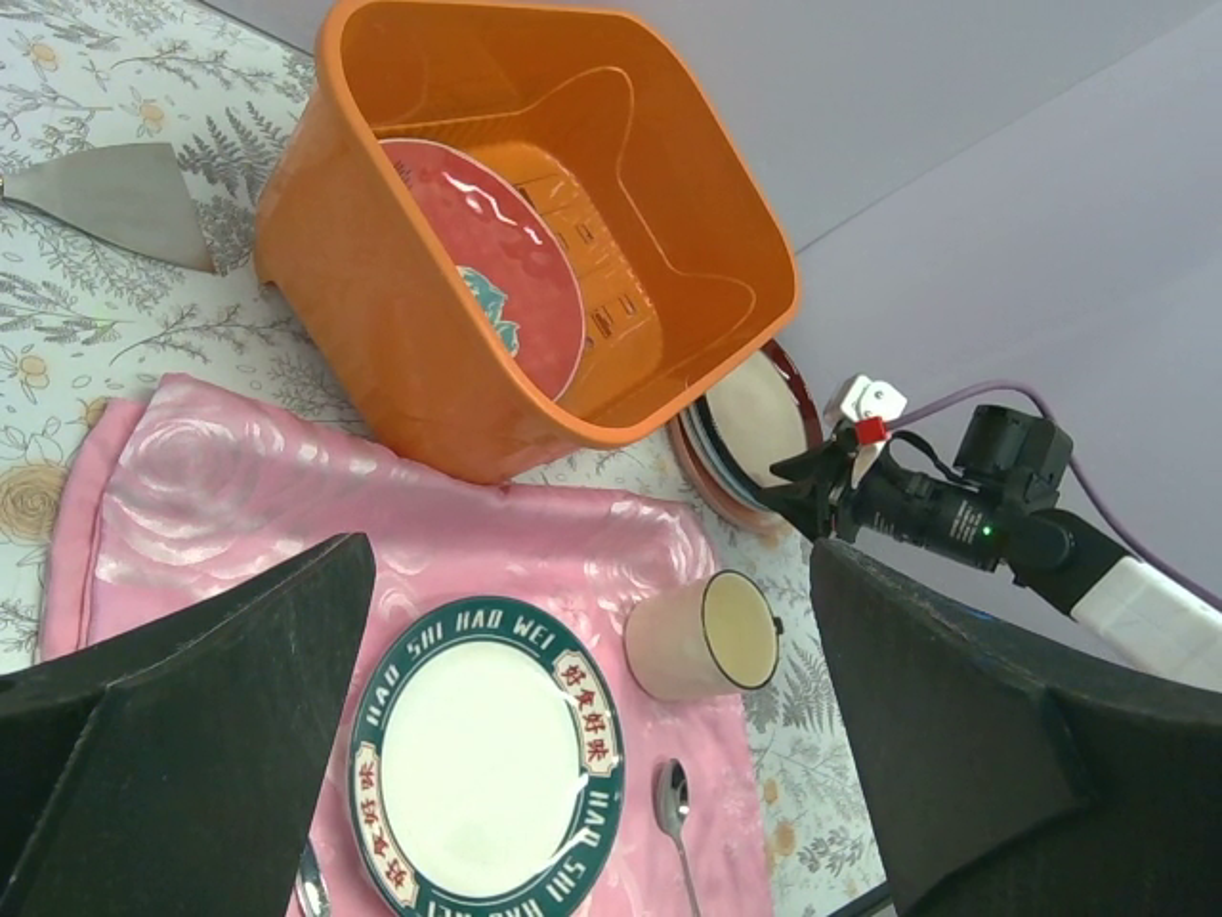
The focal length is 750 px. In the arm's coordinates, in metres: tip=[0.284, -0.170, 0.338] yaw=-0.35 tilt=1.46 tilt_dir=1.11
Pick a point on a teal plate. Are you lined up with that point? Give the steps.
Teal plate: at (485, 755)
Going straight down, the gripper lands at: (134, 752)
Error right in the image ≈ 0.193 m
Error up in the image ≈ 0.023 m
Image right, in the arm's axes = (cos(yaw), sin(yaw)) = (cos(-0.35), sin(-0.35)) = (0.939, -0.343)
Image up, in the arm's axes = (-sin(yaw), cos(yaw)) = (0.343, 0.939)
Move = error right × image right + error up × image up = 0.193 × (0.939, -0.343) + 0.023 × (0.343, 0.939) = (0.189, -0.045) m
New position = tip + move = (0.284, -0.170) + (0.189, -0.045) = (0.473, -0.215) m
Distance to move = √(0.189² + (-0.045)²) = 0.194 m
Lined up (within 0.02 m)? 0.194 ≥ 0.02, so no
